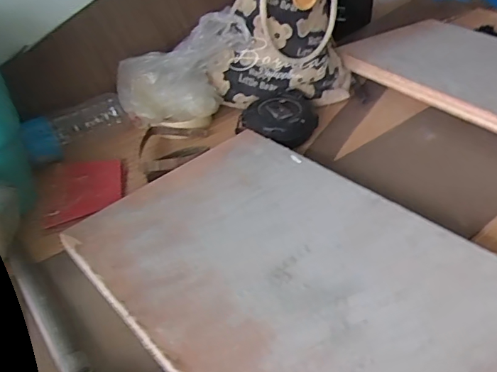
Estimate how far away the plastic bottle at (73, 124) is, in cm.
58.5
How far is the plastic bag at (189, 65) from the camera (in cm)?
57.6
